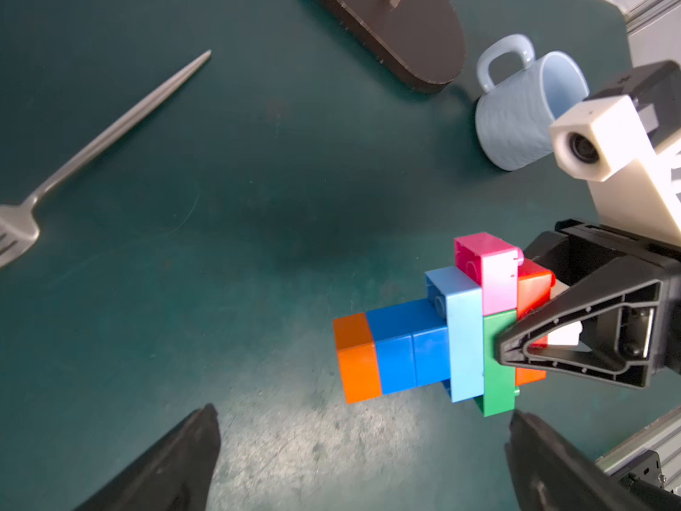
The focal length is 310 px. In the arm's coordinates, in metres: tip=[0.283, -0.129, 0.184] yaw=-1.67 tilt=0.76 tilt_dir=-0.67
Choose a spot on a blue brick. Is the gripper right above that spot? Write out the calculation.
Blue brick: at (452, 292)
Spot straight below the gripper: (269, 357)
Error right in the picture ≈ 0.071 m
Error up in the picture ≈ 0.043 m
Picture right, in the arm's axes = (cos(yaw), sin(yaw)) = (cos(-1.67), sin(-1.67)) = (-0.099, -0.995)
Picture up, in the arm's axes = (-sin(yaw), cos(yaw)) = (0.995, -0.099)
Move = error right × picture right + error up × picture up = 0.071 × (-0.099, -0.995) + 0.043 × (0.995, -0.099) = (0.036, -0.075) m
Goal = tip + move = (0.283, -0.129) + (0.036, -0.075) = (0.319, -0.204) m
Distance to move = √(0.036² + (-0.075)²) = 0.083 m
Lined up (within 0.02 m)? 0.083 ≥ 0.02, so no
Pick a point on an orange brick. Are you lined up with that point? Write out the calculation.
Orange brick: at (355, 345)
Spot straight below the gripper: (269, 357)
Error right in the picture ≈ 0.023 m
Error up in the picture ≈ 0.017 m
Picture right, in the arm's axes = (cos(yaw), sin(yaw)) = (cos(-1.67), sin(-1.67)) = (-0.099, -0.995)
Picture up, in the arm's axes = (-sin(yaw), cos(yaw)) = (0.995, -0.099)
Move = error right × picture right + error up × picture up = 0.023 × (-0.099, -0.995) + 0.017 × (0.995, -0.099) = (0.015, -0.025) m
Goal = tip + move = (0.283, -0.129) + (0.015, -0.025) = (0.298, -0.154) m
Distance to move = √(0.015² + (-0.025)²) = 0.029 m
Lined up (within 0.02 m)? 0.029 ≥ 0.02, so no
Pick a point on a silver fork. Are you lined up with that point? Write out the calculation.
Silver fork: at (2, 235)
Spot straight below the gripper: (269, 357)
Error right in the picture ≈ -0.160 m
Error up in the picture ≈ 0.077 m
Picture right, in the arm's axes = (cos(yaw), sin(yaw)) = (cos(-1.67), sin(-1.67)) = (-0.099, -0.995)
Picture up, in the arm's axes = (-sin(yaw), cos(yaw)) = (0.995, -0.099)
Move = error right × picture right + error up × picture up = -0.160 × (-0.099, -0.995) + 0.077 × (0.995, -0.099) = (0.092, 0.152) m
Goal = tip + move = (0.283, -0.129) + (0.092, 0.152) = (0.375, 0.023) m
Distance to move = √(0.092² + 0.152²) = 0.178 m
Lined up (within 0.02 m)? 0.178 ≥ 0.02, so no
